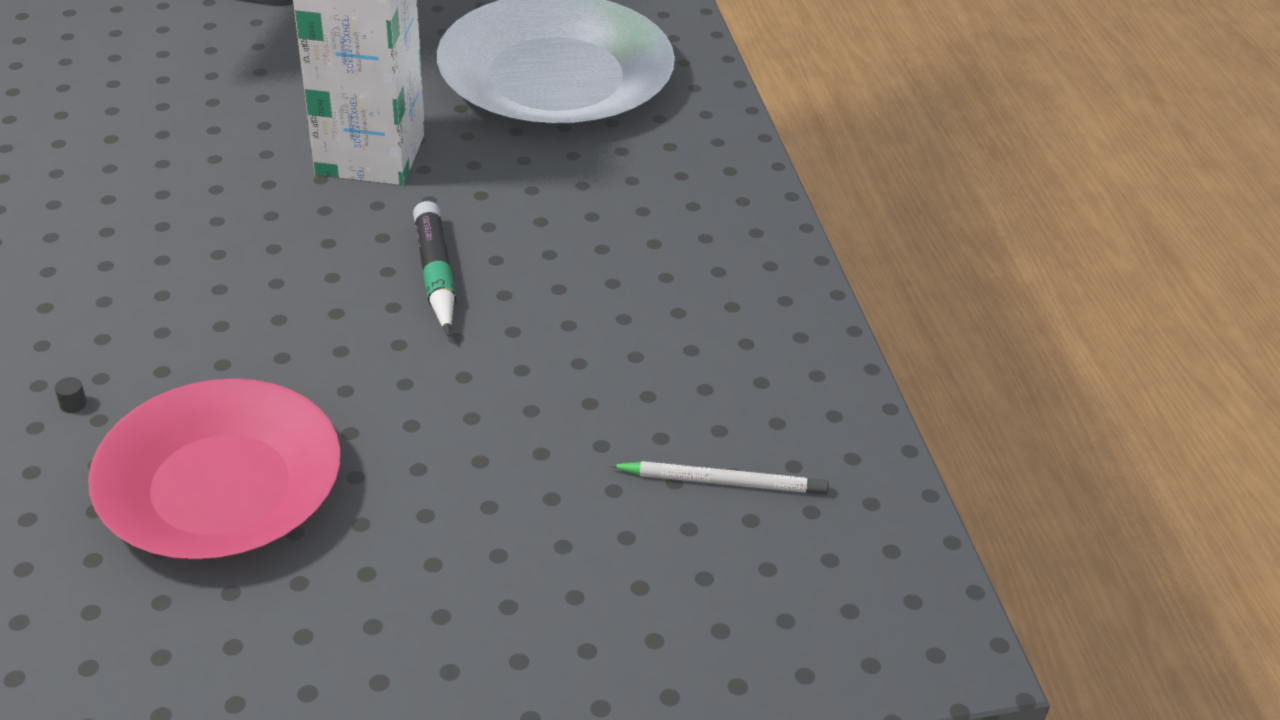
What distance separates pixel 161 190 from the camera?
1138 mm

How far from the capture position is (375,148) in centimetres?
113.4

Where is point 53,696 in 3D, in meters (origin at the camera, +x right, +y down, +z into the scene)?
(-0.304, 0.174, 0.824)

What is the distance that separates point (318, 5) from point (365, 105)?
80 mm

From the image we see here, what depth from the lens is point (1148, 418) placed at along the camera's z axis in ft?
6.374

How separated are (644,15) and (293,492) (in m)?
0.591

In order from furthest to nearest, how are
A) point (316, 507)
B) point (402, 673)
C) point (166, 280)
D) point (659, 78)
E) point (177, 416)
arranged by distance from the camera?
point (659, 78) > point (166, 280) > point (177, 416) > point (316, 507) > point (402, 673)

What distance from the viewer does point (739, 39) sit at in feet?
8.329

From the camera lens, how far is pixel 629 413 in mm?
993

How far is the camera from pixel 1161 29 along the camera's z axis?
261.3 cm

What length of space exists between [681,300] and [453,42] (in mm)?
335

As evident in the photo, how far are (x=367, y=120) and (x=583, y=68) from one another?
0.219 meters

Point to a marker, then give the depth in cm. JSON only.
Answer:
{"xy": [435, 262], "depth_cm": 106.3}

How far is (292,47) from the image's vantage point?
4.203ft

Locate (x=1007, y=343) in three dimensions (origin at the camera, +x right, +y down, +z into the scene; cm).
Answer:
(47.0, -2.1, 203.3)

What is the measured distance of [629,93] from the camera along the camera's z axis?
1233 millimetres

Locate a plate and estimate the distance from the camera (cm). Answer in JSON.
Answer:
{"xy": [214, 468], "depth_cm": 93.9}

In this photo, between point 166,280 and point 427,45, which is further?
point 427,45

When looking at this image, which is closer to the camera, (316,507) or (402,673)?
(402,673)
